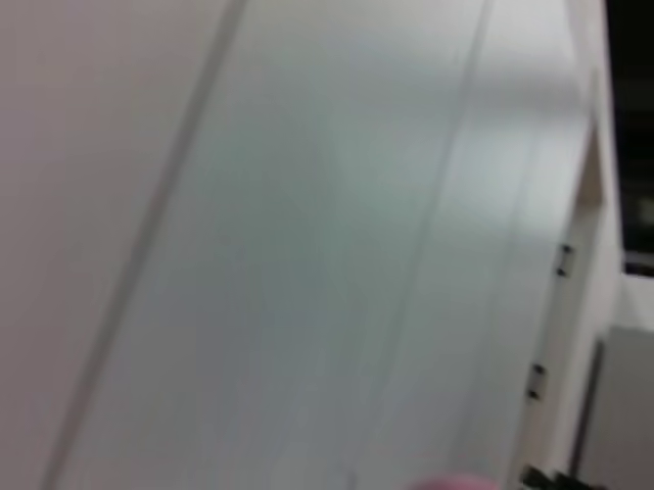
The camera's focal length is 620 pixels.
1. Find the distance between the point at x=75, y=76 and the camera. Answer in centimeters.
19.3 centimeters
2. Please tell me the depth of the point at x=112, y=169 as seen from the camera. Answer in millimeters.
209 millimeters
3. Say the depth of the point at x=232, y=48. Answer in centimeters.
24.8 centimeters
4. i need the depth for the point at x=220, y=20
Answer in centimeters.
24.0 centimeters
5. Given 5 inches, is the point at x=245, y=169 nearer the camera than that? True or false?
false
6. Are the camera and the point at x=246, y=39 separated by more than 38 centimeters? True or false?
false
